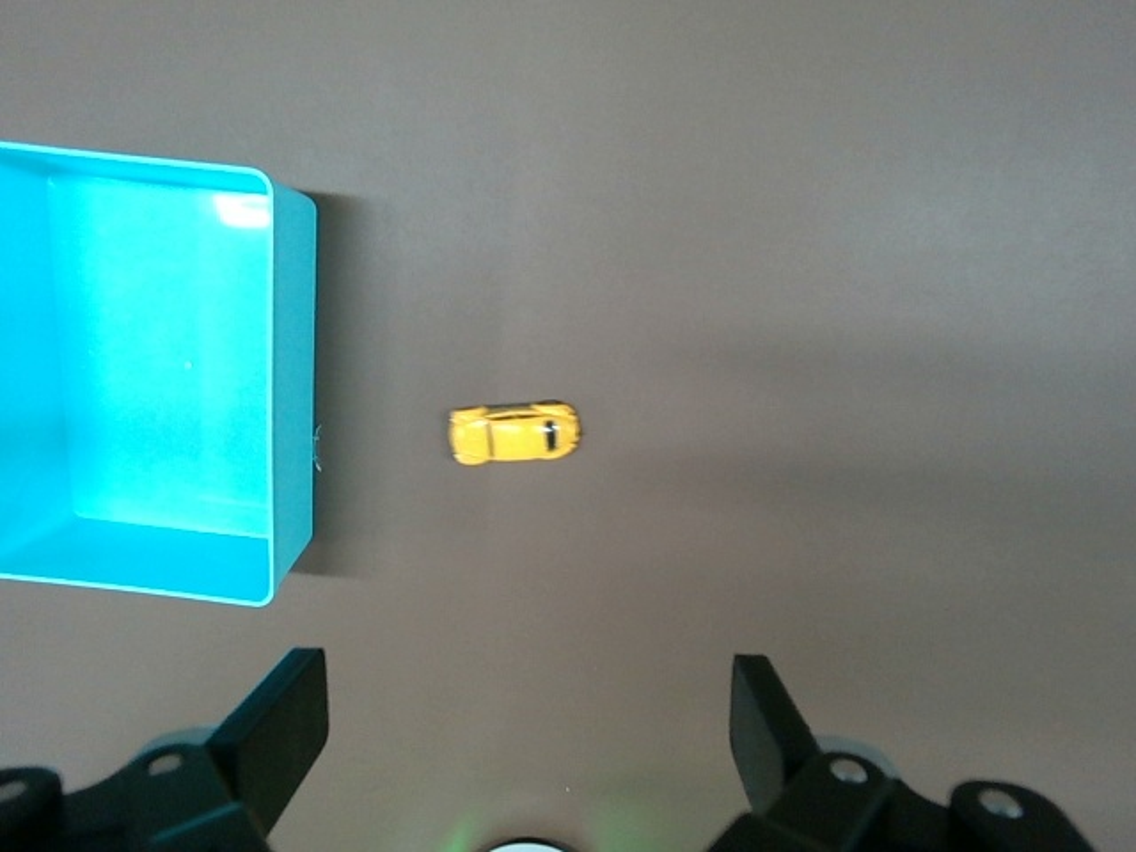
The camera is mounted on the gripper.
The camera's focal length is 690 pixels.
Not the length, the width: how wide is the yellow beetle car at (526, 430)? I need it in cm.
5
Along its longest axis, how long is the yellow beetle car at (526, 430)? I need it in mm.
108
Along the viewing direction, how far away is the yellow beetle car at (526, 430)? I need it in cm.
57
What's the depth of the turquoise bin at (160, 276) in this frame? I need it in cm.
57
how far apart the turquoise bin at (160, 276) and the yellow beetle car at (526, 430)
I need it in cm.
33
